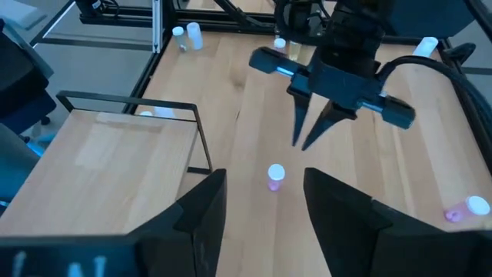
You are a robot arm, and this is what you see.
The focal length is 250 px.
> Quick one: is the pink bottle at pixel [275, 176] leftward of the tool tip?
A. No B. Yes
A
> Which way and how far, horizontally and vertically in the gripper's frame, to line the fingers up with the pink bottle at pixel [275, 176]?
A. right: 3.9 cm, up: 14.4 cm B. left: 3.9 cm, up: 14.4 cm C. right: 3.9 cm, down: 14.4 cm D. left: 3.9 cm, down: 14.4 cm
C
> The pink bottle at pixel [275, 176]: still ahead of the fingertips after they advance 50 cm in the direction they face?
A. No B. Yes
A
